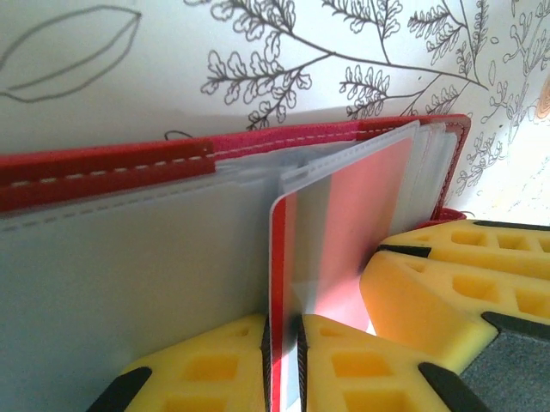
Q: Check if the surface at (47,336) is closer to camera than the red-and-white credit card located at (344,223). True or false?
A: True.
